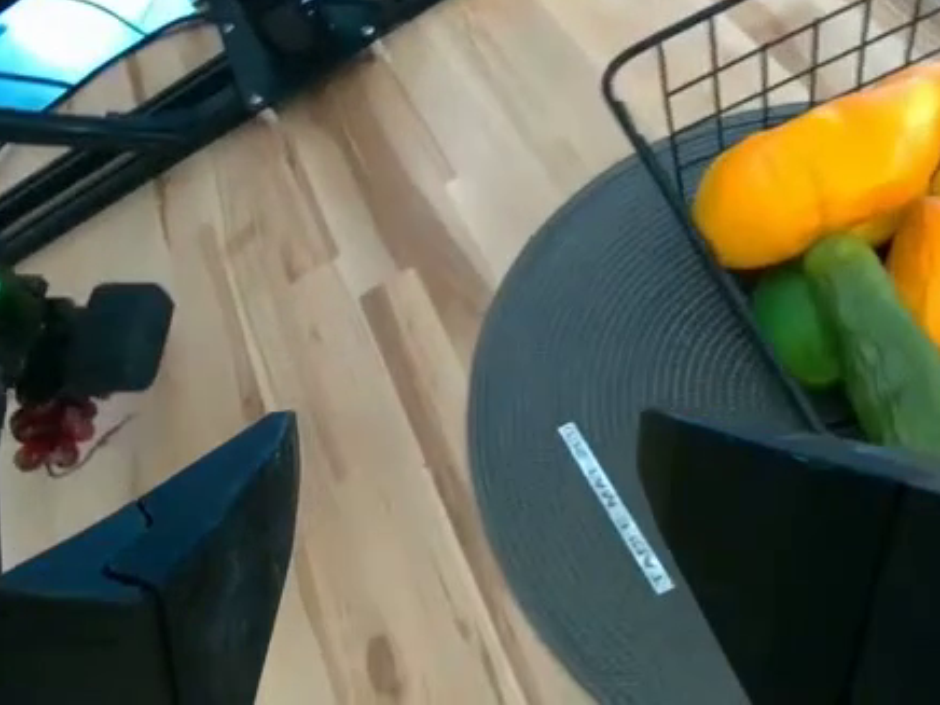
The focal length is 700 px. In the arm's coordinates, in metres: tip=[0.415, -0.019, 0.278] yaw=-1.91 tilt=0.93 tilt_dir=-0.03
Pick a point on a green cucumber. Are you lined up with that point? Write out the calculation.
Green cucumber: at (880, 350)
Going straight down, the gripper lands at: (652, 624)
Gap right in the image ≈ 0.110 m
Gap up in the image ≈ 0.089 m
Image right, in the arm's axes = (cos(yaw), sin(yaw)) = (cos(-1.91), sin(-1.91)) = (-0.333, -0.943)
Image up, in the arm's axes = (-sin(yaw), cos(yaw)) = (0.943, -0.333)
Move = gap right × image right + gap up × image up = 0.110 × (-0.333, -0.943) + 0.089 × (0.943, -0.333) = (0.047, -0.133) m
New position = tip + move = (0.415, -0.019) + (0.047, -0.133) = (0.462, -0.152) m
Distance to move = √(0.047² + (-0.133)²) = 0.141 m
Lined up (within 0.02 m)? 0.141 ≥ 0.02, so no
